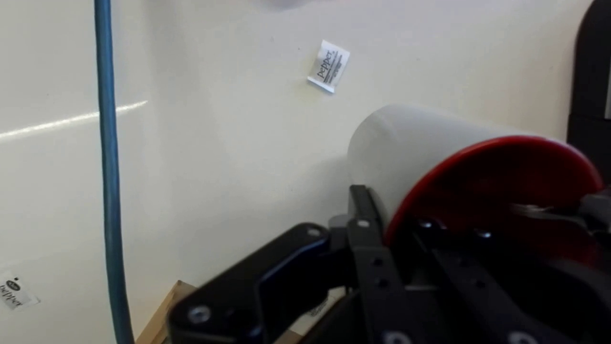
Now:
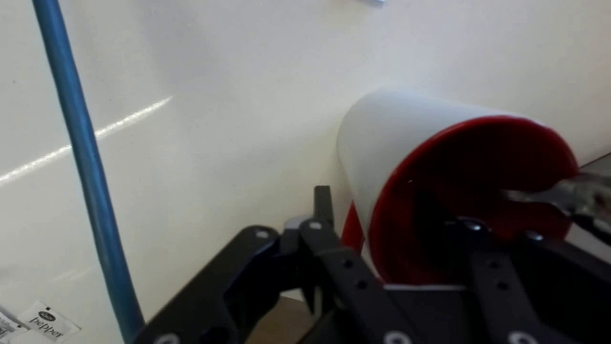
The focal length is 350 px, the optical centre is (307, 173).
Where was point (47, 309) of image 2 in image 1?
[15, 279]
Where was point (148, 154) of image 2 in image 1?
[138, 166]
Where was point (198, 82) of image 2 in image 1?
[190, 121]
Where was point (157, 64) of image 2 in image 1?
[162, 102]
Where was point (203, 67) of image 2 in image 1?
[196, 111]
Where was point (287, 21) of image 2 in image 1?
[265, 91]
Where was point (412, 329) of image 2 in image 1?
on the gripper
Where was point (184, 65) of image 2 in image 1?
[183, 106]
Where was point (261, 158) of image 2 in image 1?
[226, 185]
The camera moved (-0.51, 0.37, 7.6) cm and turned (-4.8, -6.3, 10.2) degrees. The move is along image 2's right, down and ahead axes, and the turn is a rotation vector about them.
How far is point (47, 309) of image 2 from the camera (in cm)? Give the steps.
In image 1: (15, 279)
Lens distortion: small
Without the rotation = (15, 279) rotated by (4.8, 6.3, -10.2) degrees = (99, 283)
Parallax in x = 99 - 47 = 52 px
Pixels from centre = 99 - 307 = -208 px
Depth = (focal length * move right - pixels from centre * move ahead) / parallax = (350 * (-0.51) - (-208) * 7.6) / 52 = (-178.5 - (-1580.8)) / 52 = 1402.3 / 52 = 27.0 cm
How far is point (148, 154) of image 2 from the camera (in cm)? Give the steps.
In image 1: (138, 166)
Lens distortion: small
Without the rotation = (138, 166) rotated by (4.8, 6.3, -10.2) degrees = (182, 163)
Parallax in x = 182 - 148 = 34 px
Pixels from centre = 182 - 307 = -125 px
Depth = (focal length * move right - pixels from centre * move ahead) / parallax = (350 * (-0.51) - (-125) * 7.6) / 34 = (-178.5 - (-950)) / 34 = 771.5 / 34 = 22.7 cm
